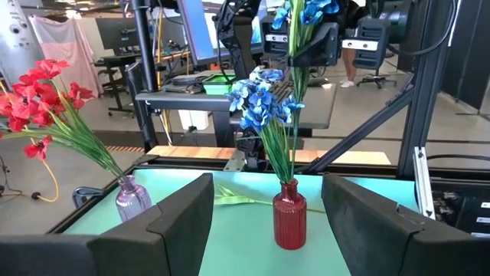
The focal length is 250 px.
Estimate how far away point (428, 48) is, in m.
0.44
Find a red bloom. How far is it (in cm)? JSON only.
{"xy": [33, 149], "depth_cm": 31.3}
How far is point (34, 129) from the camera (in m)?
0.33
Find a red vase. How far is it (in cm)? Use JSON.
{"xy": [289, 202], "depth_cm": 41.8}
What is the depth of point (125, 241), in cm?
4.2
